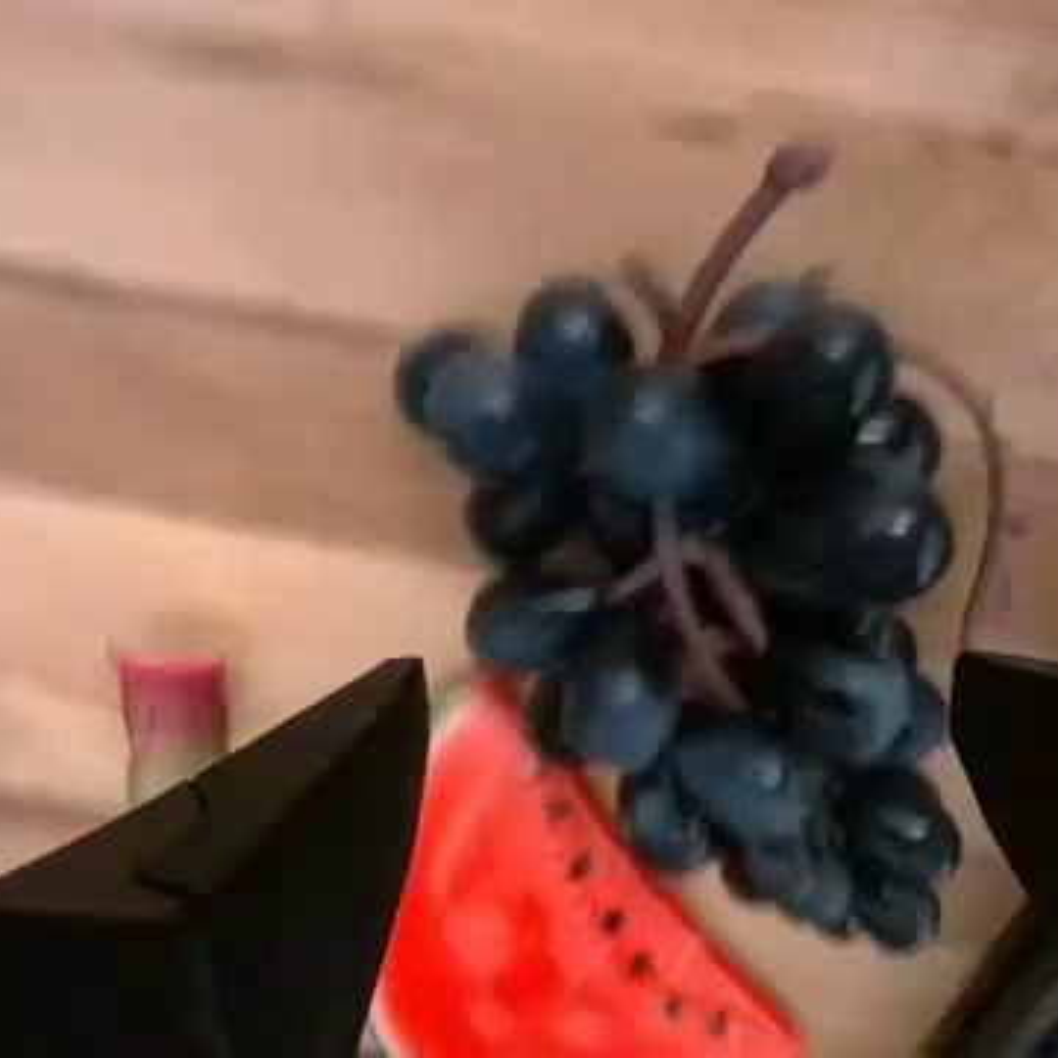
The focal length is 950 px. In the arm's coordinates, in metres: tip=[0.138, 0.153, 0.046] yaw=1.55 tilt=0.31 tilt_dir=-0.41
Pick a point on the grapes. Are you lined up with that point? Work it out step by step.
Grapes: at (721, 559)
Where the gripper would land: (707, 519)
Offset right in the picture: about 0.002 m
Offset up in the picture: about -0.007 m
Picture right, in the arm's axes = (cos(yaw), sin(yaw)) = (cos(1.55), sin(1.55)) = (0.021, 1.000)
Picture up, in the arm's axes = (-sin(yaw), cos(yaw)) = (-1.000, 0.021)
Move = offset right * picture right + offset up * picture up = 0.002 * (0.021, 1.000) + (-0.007) * (-1.000, 0.021) = (0.007, 0.002) m
Target = tip + move = (0.138, 0.153) + (0.007, 0.002) = (0.145, 0.155) m
Distance to move = sqrt(0.007^2 + 0.002^2) = 0.007 m
Lined up (within 0.02 m)? 0.007 < 0.02, so yes
